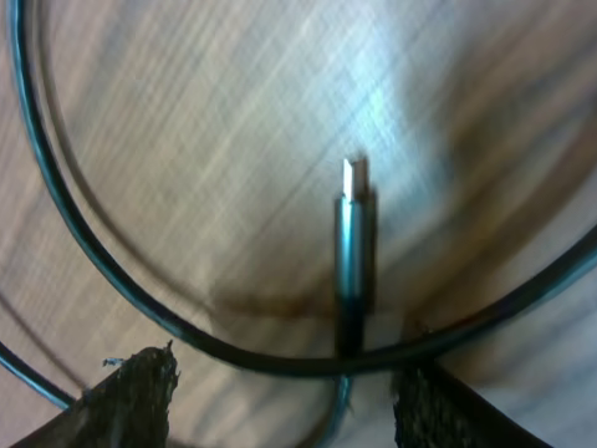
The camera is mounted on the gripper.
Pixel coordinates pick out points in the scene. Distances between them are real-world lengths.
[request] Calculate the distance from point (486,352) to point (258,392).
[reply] 0.064 m
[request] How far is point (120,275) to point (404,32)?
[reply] 0.105 m
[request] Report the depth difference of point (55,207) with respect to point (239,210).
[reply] 0.026 m
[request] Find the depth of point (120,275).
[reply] 0.126 m
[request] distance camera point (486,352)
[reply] 0.090 m
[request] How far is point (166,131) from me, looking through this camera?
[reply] 0.106 m
